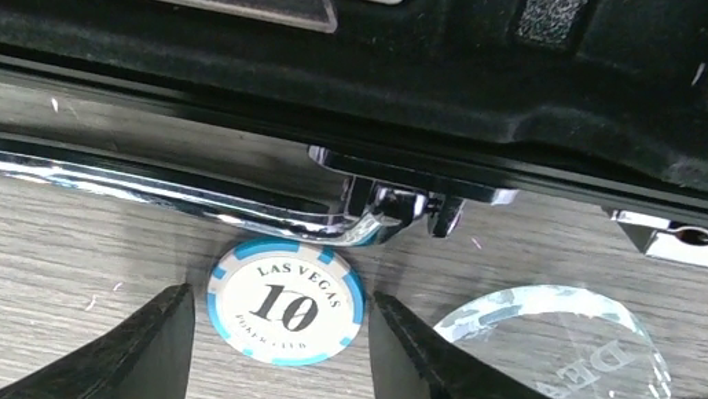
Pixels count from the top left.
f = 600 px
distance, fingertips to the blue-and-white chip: 0.2 centimetres
